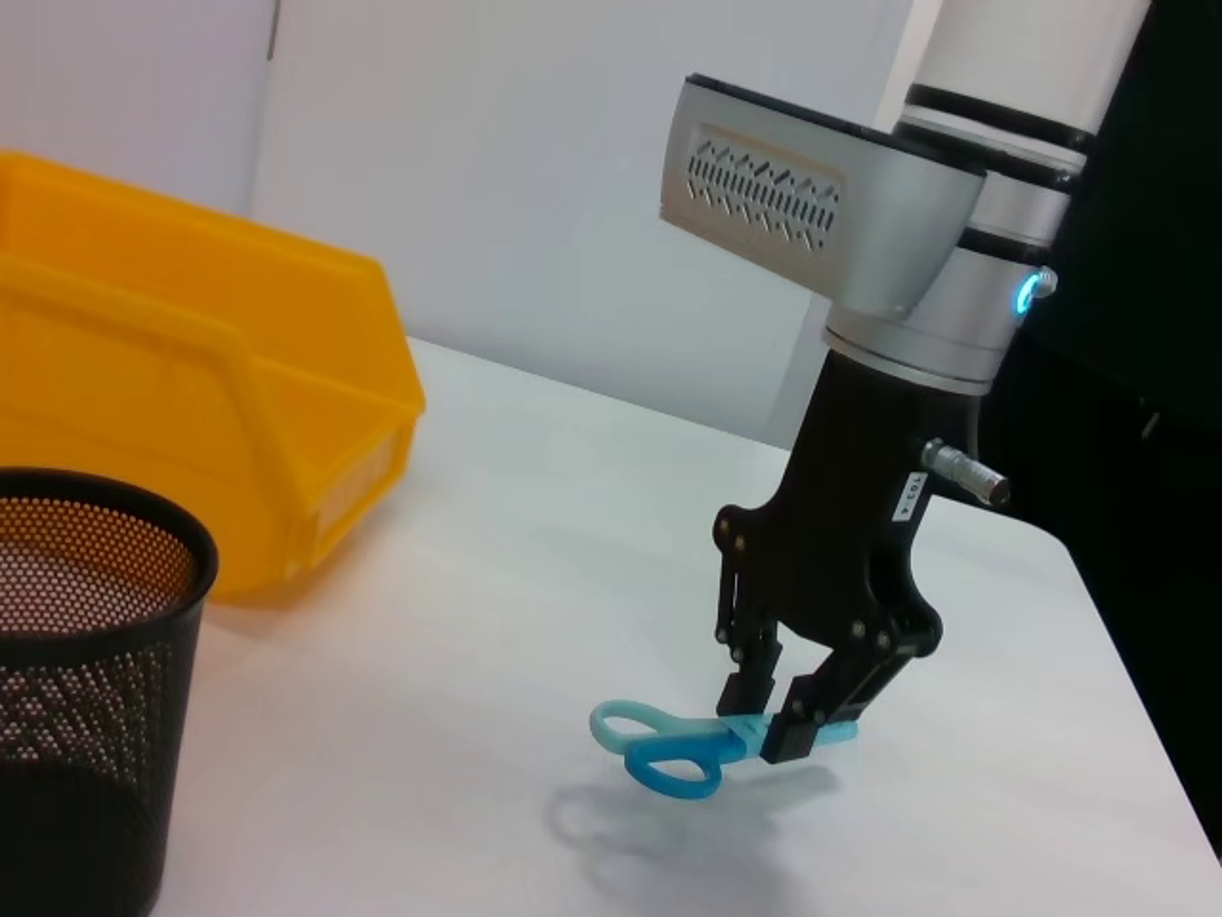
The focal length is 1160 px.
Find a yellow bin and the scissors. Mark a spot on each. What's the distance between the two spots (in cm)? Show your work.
Yellow bin: pixel (205, 358), depth: about 40.4 cm
Scissors: pixel (711, 744), depth: about 39.2 cm
Difference in the image plane: about 21.7 cm
Depth difference = 40.4 - 39.2 = 1.2 cm
Straight-line distance = sqrt(difference in the image plane^2 + depth difference^2) = sqrt(21.7^2 + 1.2^2) = 21.7 cm
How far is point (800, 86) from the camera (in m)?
0.75
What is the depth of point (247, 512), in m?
0.43
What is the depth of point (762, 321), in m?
0.81
